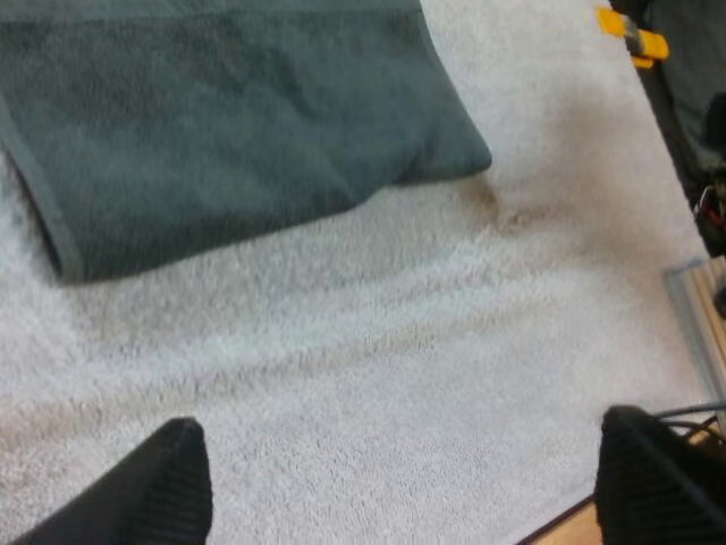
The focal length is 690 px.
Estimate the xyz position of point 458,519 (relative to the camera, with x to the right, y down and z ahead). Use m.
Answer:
(0.046, 0.133, 0.396)

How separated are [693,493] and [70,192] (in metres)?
0.300

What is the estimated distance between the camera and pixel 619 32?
680 millimetres

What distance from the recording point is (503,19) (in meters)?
0.568

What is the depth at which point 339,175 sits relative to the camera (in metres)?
0.395

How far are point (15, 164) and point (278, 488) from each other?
0.190 meters

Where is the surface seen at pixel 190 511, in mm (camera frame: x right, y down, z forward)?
(-25, 30, 92)

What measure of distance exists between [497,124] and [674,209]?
231 millimetres

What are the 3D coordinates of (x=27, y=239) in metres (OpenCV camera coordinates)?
(-0.151, -0.020, 0.300)

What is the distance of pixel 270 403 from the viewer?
0.346m

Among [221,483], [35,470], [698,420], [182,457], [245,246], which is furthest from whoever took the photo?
[698,420]

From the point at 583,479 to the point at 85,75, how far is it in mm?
388

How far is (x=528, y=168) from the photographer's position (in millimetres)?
531

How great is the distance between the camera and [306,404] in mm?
358

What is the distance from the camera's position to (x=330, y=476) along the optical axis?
0.354 metres

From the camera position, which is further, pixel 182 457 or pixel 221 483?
pixel 221 483

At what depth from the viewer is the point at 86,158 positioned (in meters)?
0.324

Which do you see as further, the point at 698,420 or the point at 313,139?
the point at 698,420

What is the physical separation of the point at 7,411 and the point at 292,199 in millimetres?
168

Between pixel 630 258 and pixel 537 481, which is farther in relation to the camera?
pixel 630 258

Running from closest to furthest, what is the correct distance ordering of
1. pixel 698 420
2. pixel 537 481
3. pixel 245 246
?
pixel 245 246
pixel 537 481
pixel 698 420

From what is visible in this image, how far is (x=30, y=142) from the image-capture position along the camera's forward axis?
0.312m

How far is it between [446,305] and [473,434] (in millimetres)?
81
